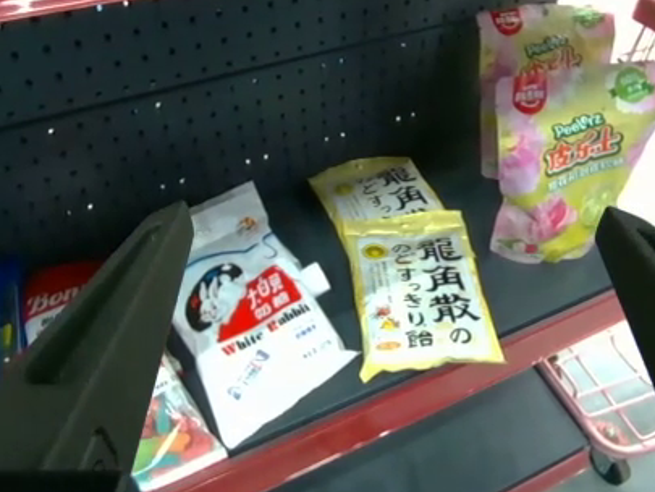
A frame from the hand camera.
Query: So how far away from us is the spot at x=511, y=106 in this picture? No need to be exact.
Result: Somewhere near 19 in.
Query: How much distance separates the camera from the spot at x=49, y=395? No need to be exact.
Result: Looks like 3 in.
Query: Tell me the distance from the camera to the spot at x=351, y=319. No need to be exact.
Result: That's 20 in.
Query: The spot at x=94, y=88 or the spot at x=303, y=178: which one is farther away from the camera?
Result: The spot at x=303, y=178 is more distant.
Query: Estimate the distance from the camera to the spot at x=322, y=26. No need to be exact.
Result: Around 21 in.
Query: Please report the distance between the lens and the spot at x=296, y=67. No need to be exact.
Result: The camera is 22 in from the spot at x=296, y=67.
